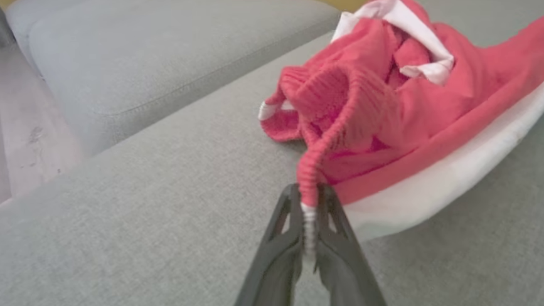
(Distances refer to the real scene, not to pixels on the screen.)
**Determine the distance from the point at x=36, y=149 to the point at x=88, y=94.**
Approximately 0.835 m.

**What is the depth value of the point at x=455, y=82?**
I'd say 0.180 m.

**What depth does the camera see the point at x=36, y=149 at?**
1.167 m or so.

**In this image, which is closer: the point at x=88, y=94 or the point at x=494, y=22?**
Closer: the point at x=494, y=22

